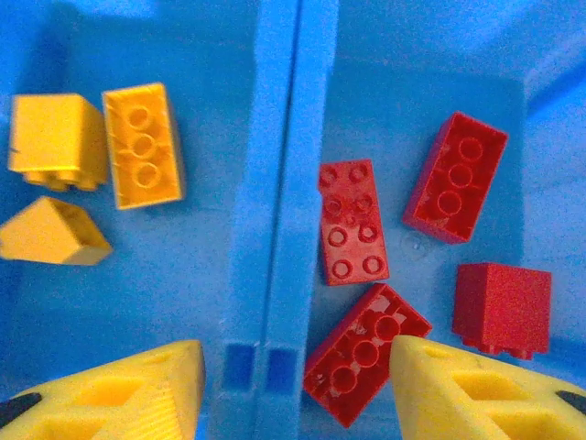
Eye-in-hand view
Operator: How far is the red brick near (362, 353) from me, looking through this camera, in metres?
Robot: Roughly 0.18 metres.
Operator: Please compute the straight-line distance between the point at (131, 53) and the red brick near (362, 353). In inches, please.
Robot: roughly 8 inches
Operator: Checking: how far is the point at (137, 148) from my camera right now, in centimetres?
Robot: Approximately 19 centimetres.
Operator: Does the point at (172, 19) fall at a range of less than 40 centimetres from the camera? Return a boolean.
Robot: true
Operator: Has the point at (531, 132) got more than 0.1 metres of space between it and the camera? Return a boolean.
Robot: true
